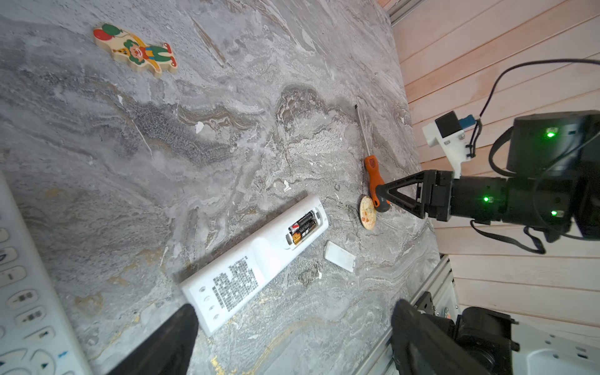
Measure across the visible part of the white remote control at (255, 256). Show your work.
True size ≈ 4.8 cm
Edges: (243, 239), (271, 279)
Apparent size = √((271 − 243)² + (279 − 239)²) = 49 px
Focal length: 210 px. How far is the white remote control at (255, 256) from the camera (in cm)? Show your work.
Distance = focal length × true size / apparent size = 210 × 4.8 / 49 = 20.6 cm
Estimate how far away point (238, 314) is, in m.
0.21
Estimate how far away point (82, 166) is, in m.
0.15
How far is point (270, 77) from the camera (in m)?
0.28
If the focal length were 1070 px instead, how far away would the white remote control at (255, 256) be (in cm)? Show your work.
Distance = focal length × true size / apparent size = 1070 × 4.8 / 49 = 104.8 cm
